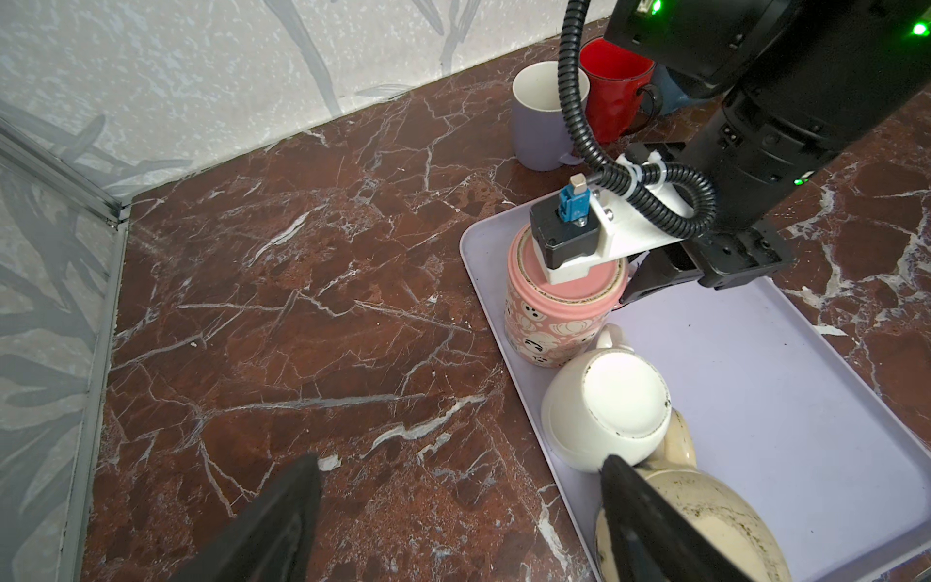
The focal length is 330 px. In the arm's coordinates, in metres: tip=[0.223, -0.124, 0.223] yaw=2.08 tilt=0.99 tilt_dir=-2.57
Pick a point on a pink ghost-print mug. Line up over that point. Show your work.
Pink ghost-print mug: at (554, 316)
Going straight down, the gripper lands at: (484, 486)
Gap right in the image ≈ 0.056 m
Gap up in the image ≈ 0.096 m
Image right, in the arm's axes = (cos(yaw), sin(yaw)) = (cos(2.08), sin(2.08)) = (-0.487, 0.873)
Image up, in the arm's axes = (-sin(yaw), cos(yaw)) = (-0.873, -0.487)
Move = gap right × image right + gap up × image up = 0.056 × (-0.487, 0.873) + 0.096 × (-0.873, -0.487) = (-0.111, 0.002) m
Goal = tip + move = (0.223, -0.124) + (-0.111, 0.002) = (0.112, -0.122) m
Length of the move = √((-0.111)² + 0.002²) = 0.111 m
Lined up to begin with (within 0.02 m)? 0.111 ≥ 0.02, so no
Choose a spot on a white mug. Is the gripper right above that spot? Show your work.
White mug: at (606, 415)
Going straight down, the gripper lands at: (484, 486)
Gap right in the image ≈ 0.079 m
Gap up in the image ≈ 0.034 m
Image right, in the arm's axes = (cos(yaw), sin(yaw)) = (cos(2.08), sin(2.08)) = (-0.487, 0.873)
Image up, in the arm's axes = (-sin(yaw), cos(yaw)) = (-0.873, -0.487)
Move = gap right × image right + gap up × image up = 0.079 × (-0.487, 0.873) + 0.034 × (-0.873, -0.487) = (-0.068, 0.052) m
Goal = tip + move = (0.223, -0.124) + (-0.068, 0.052) = (0.155, -0.072) m
Length of the move = √((-0.068)² + 0.052²) = 0.086 m
Lined up (within 0.02 m)? 0.086 ≥ 0.02, so no
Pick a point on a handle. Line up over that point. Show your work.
Handle: at (648, 88)
Going straight down, the gripper lands at: (484, 486)
Gap right in the image ≈ 0.201 m
Gap up in the image ≈ 0.362 m
Image right, in the arm's axes = (cos(yaw), sin(yaw)) = (cos(2.08), sin(2.08)) = (-0.487, 0.873)
Image up, in the arm's axes = (-sin(yaw), cos(yaw)) = (-0.873, -0.487)
Move = gap right × image right + gap up × image up = 0.201 × (-0.487, 0.873) + 0.362 × (-0.873, -0.487) = (-0.414, -0.001) m
Goal = tip + move = (0.223, -0.124) + (-0.414, -0.001) = (-0.191, -0.125) m
Length of the move = √((-0.414)² + (-0.001)²) = 0.414 m
Lined up to begin with (within 0.02 m)? 0.414 ≥ 0.02, so no
